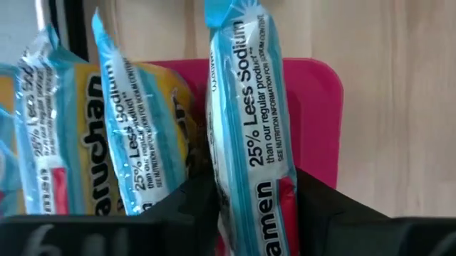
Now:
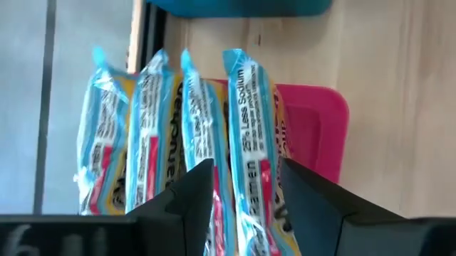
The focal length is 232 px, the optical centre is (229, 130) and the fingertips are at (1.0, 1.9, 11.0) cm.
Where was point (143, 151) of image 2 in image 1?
[45, 189]
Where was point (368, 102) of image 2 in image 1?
[352, 69]
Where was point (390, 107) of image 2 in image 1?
[377, 71]
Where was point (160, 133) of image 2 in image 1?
[67, 161]
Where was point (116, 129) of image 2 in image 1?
[3, 160]
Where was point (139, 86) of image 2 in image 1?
[19, 88]
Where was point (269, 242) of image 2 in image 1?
out of view
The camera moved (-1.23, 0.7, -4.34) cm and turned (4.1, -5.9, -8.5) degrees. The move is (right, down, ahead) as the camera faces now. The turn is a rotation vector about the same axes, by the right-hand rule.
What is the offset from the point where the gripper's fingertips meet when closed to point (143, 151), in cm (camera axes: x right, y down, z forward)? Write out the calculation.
Same point in image 1: (45, 189)
Lens distortion: small
With the camera's turn undone = (45, 189) rotated by (-4.1, 5.9, 8.5) degrees = (71, 177)
Parallax in x = 71 − 143 = -72 px
Pixels from centre = 71 − 229 = -158 px
Depth = (focal length × move right − pixels from centre × move ahead) / parallax = (232 × (-1.23) − (-158) × (-4.34)) / (-72) = (-285.36 − 685.72) / (-72) = -971.08 / (-72) = 13.5 cm
Right of the camera = (x − centre x) × depth / focal length = (143 − 229) × 13.5 / 232 = -5.0 cm
Down from the camera = (y − centre y) × depth / focal length = (151 − 130) × 13.5 / 232 = 1.2 cm
From the fingertips = (right, down, depth) − fingertips = (-5.0, 1.2, 13.5) − (1.0, 1.9, 11.0) = (-6.0, -0.7, 2.5) cm
Is that point where the fingertips would close? no
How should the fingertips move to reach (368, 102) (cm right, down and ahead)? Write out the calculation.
Same point in image 1: (352, 69)
Lens distortion: small
With the camera's turn undone = (352, 69) rotated by (-4.1, 5.9, 8.5) degrees = (389, 105)
Parallax in x = 389 − 368 = 21 px
Pixels from centre = 389 − 229 = 160 px
Depth = (focal length × move right − pixels from centre × move ahead) / parallax = (232 × (-1.23) − 160 × (-4.34)) / 21 = (-285.36 − (-694.4)) / 21 = 409.04 / 21 = 19.5 cm
Right of the camera = (x − centre x) × depth / focal length = (368 − 229) × 19.5 / 232 = 11.7 cm
Down from the camera = (y − centre y) × depth / focal length = (102 − 130) × 19.5 / 232 = -2.4 cm
From the fingertips = (right, down, depth) − fingertips = (11.7, -2.4, 19.5) − (1.0, 1.9, 11.0) = (10.7, -4.3, 8.5) cm
Is that point where the fingertips would close? no
